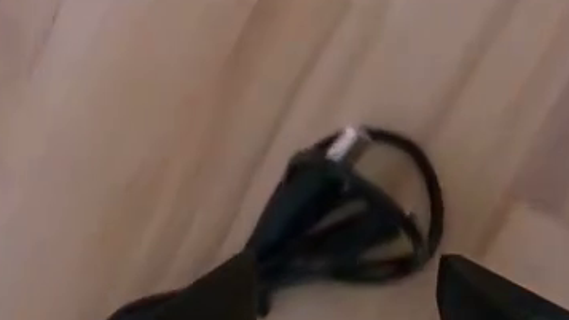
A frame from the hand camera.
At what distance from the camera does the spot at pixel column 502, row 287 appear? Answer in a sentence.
Seen from the camera, the spot at pixel column 502, row 287 lies at a depth of 0.084 meters.
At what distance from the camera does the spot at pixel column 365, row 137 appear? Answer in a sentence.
Seen from the camera, the spot at pixel column 365, row 137 lies at a depth of 0.153 meters.
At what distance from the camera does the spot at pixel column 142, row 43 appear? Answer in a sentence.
Seen from the camera, the spot at pixel column 142, row 43 lies at a depth of 0.169 meters.
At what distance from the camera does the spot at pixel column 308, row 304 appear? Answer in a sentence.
Seen from the camera, the spot at pixel column 308, row 304 lies at a depth of 0.155 meters.
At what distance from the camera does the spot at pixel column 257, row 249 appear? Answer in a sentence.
Seen from the camera, the spot at pixel column 257, row 249 lies at a depth of 0.151 meters.
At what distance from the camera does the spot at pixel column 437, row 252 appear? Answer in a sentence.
Seen from the camera, the spot at pixel column 437, row 252 lies at a depth of 0.148 meters.
